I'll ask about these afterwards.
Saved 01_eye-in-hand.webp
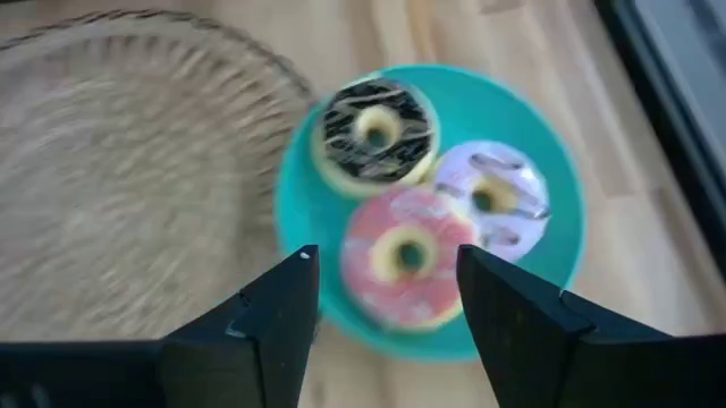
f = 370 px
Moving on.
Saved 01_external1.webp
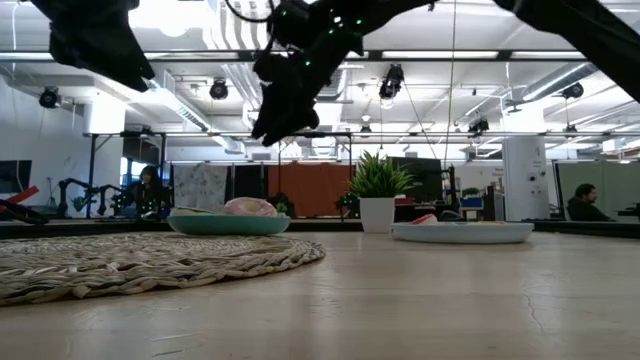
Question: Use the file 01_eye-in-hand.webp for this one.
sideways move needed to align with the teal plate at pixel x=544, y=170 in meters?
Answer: 0.117 right

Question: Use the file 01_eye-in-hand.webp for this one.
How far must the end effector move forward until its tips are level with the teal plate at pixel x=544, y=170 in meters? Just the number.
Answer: 0.153

